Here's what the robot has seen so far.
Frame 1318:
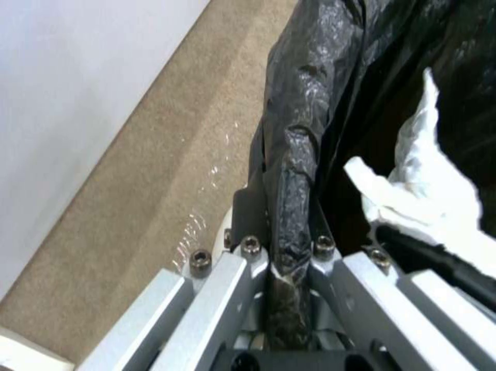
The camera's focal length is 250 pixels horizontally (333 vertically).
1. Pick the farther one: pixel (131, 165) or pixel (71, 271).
Pixel (131, 165).
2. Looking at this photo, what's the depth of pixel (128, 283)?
45.8 cm.
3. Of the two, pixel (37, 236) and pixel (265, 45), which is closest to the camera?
Pixel (37, 236).
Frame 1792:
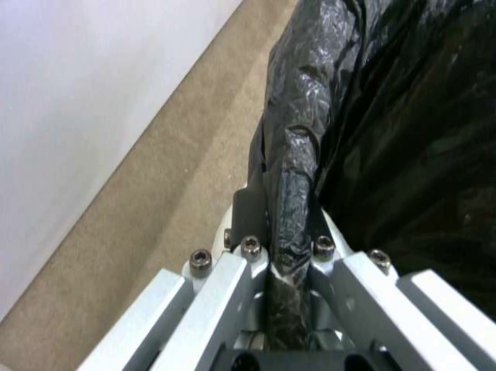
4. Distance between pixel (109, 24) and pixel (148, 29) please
9.6 cm.
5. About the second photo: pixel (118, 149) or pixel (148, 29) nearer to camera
Pixel (148, 29).
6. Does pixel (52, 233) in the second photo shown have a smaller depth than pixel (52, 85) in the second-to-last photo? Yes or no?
No.
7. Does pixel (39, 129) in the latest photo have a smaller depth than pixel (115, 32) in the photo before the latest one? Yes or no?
Yes.
